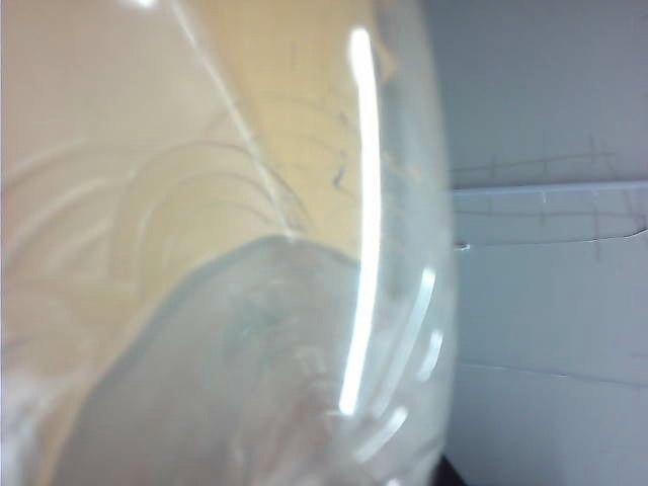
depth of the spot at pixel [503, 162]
about 1.60 metres
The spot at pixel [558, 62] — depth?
about 1.55 metres
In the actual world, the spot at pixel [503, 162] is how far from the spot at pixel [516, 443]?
about 0.95 metres
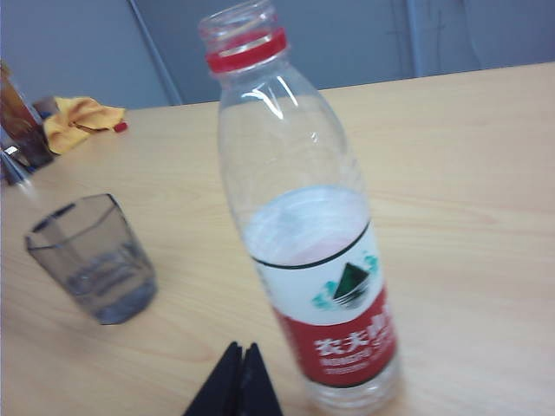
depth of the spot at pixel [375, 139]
about 0.53 metres
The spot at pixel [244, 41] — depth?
about 0.14 metres
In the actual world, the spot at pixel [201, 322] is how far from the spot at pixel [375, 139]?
about 0.33 metres
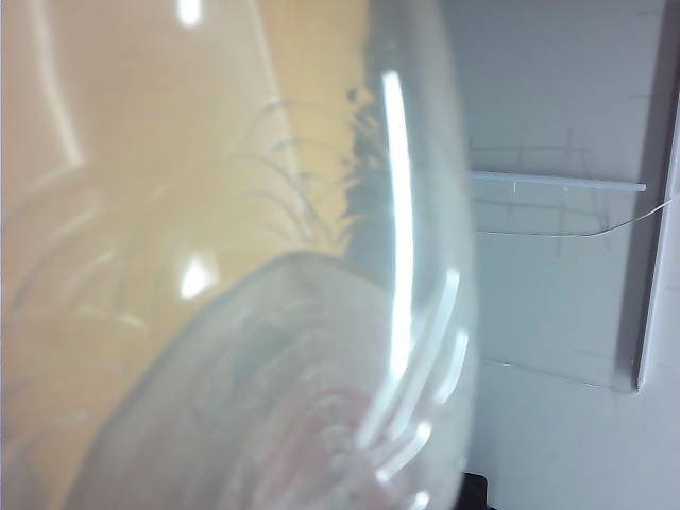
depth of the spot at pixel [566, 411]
about 1.55 metres
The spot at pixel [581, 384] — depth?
about 1.54 metres
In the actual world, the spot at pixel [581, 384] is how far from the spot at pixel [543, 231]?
about 0.50 metres
